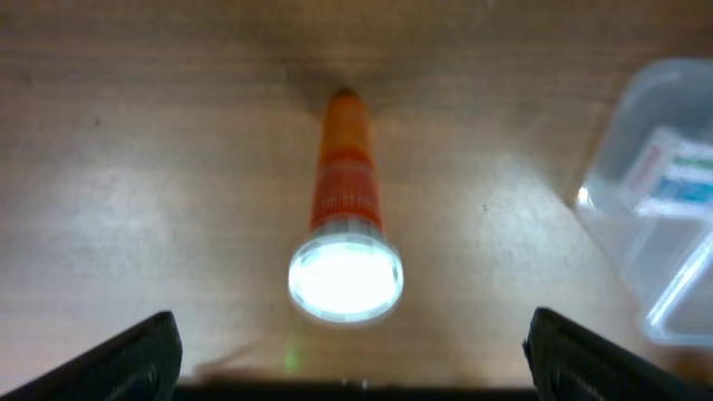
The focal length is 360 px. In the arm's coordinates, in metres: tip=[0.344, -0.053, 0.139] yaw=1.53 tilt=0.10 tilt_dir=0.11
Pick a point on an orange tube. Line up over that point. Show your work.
Orange tube: at (345, 188)
Where the gripper would land: (354, 277)
Offset right in the picture ≈ -0.004 m
Offset up in the picture ≈ 0.014 m
Picture right, in the arm's axes = (cos(yaw), sin(yaw)) = (cos(1.53), sin(1.53)) = (0.041, 0.999)
Picture up, in the arm's axes = (-sin(yaw), cos(yaw)) = (-0.999, 0.041)
Move = offset right × picture right + offset up × picture up = -0.004 × (0.041, 0.999) + 0.014 × (-0.999, 0.041) = (-0.014, -0.003) m
New position = tip + move = (0.344, -0.053) + (-0.014, -0.003) = (0.330, -0.056) m
Length of the move = √((-0.014)² + (-0.003)²) = 0.014 m
Lined up already (within 0.02 m)? 0.014 < 0.02, so yes
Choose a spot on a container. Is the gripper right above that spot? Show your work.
Container: at (644, 198)
Where the gripper would land: (354, 277)
Offset right in the picture ≈ 0.182 m
Offset up in the picture ≈ -0.035 m, after correcting for the viewing angle (in raw pixels, the point is above the landing spot)
Picture right, in the arm's axes = (cos(yaw), sin(yaw)) = (cos(1.53), sin(1.53)) = (0.041, 0.999)
Picture up, in the arm's axes = (-sin(yaw), cos(yaw)) = (-0.999, 0.041)
Move = offset right × picture right + offset up × picture up = 0.182 × (0.041, 0.999) + (-0.035) × (-0.999, 0.041) = (0.042, 0.180) m
New position = tip + move = (0.344, -0.053) + (0.042, 0.180) = (0.386, 0.127) m
Length of the move = √(0.042² + 0.180²) = 0.185 m
Lined up (within 0.02 m)? 0.185 ≥ 0.02, so no
